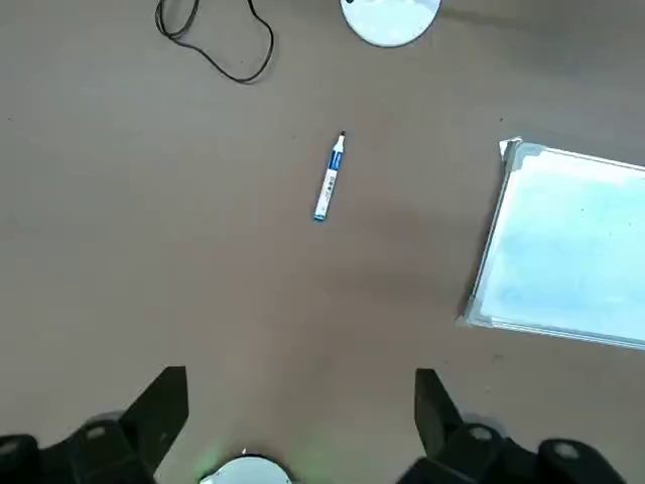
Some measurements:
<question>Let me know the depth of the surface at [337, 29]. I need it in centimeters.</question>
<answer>That's 54.7 cm.</answer>
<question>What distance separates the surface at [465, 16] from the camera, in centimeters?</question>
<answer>I'd estimate 54.8 cm.</answer>
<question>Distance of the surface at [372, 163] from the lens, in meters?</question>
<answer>Its depth is about 0.590 m.</answer>
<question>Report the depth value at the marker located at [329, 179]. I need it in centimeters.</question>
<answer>Looks like 58.1 cm.</answer>
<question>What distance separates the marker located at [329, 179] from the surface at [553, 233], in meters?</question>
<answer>Just about 0.365 m.</answer>
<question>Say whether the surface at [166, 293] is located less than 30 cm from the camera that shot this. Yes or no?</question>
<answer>No.</answer>
